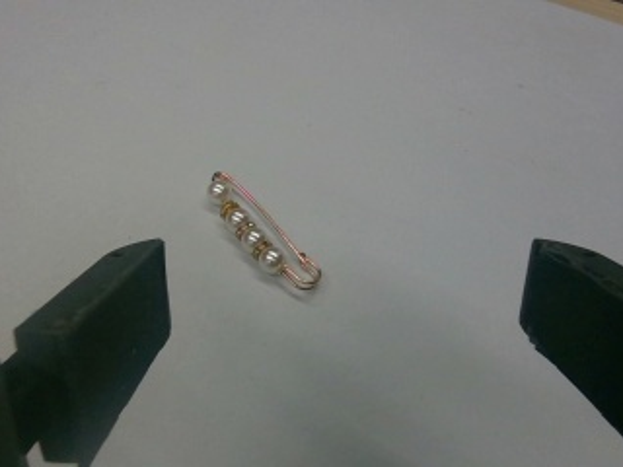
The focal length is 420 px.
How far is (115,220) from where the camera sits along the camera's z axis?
19.3cm

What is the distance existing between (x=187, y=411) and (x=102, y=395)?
0.088 m

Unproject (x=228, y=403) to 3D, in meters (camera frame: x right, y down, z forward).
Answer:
(-0.030, 0.061, 0.151)

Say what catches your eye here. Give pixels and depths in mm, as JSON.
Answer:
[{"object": "pin", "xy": [265, 234], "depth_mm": 193}]

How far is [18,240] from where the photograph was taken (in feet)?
0.601

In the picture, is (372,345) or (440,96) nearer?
(372,345)

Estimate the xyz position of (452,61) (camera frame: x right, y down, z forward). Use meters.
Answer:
(0.095, -0.116, 0.284)

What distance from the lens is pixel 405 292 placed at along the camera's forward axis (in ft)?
0.599

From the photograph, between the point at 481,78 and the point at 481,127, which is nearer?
the point at 481,127

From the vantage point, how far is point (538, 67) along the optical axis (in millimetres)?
288

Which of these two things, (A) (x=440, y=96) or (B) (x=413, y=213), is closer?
(B) (x=413, y=213)

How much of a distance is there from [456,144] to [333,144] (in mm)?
69

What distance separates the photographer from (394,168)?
0.224 metres

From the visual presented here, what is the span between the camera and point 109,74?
0.831 ft

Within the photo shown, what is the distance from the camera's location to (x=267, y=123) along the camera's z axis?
0.237 m

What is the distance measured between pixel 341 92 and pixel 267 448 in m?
0.197

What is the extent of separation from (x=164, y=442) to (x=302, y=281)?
0.253 feet

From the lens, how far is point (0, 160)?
209mm
